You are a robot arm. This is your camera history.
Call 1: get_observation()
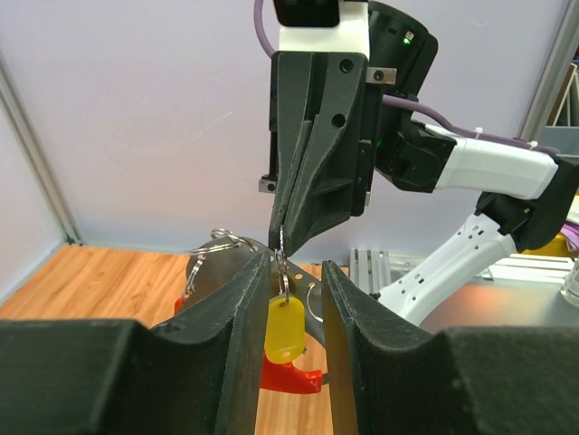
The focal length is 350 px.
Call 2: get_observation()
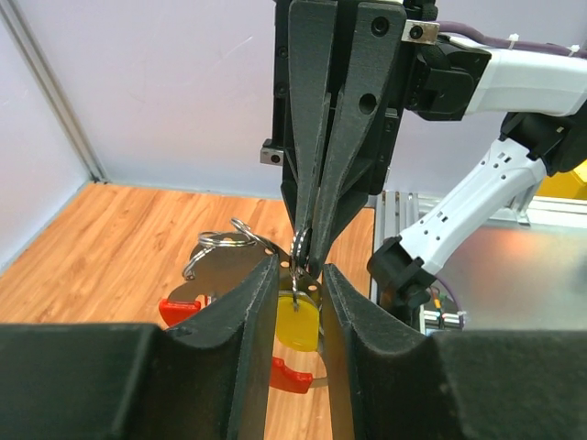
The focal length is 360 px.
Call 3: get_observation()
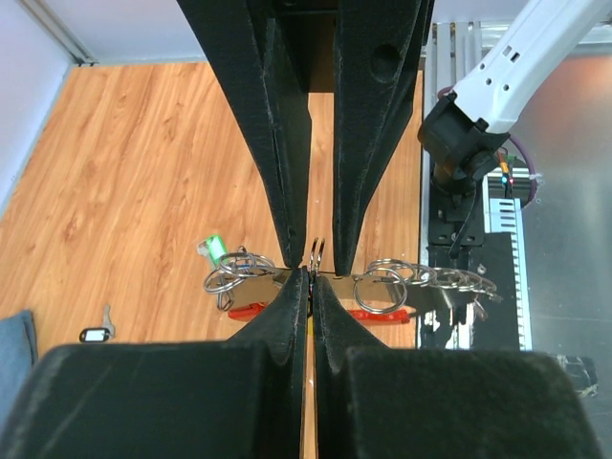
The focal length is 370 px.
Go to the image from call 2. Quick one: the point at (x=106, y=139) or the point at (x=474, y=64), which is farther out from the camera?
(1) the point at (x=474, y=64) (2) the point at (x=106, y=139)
2
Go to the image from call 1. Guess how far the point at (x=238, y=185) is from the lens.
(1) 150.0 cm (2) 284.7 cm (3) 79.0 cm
3
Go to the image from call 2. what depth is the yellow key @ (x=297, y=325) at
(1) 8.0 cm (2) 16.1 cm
2
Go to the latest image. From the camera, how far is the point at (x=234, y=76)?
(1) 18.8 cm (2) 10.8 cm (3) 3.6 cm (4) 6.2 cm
2
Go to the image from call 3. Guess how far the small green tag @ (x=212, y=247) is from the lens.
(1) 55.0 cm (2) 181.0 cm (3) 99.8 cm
1
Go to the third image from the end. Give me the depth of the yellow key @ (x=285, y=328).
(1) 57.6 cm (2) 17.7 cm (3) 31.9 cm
2
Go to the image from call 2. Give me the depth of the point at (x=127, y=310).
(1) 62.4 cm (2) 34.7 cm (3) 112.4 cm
1
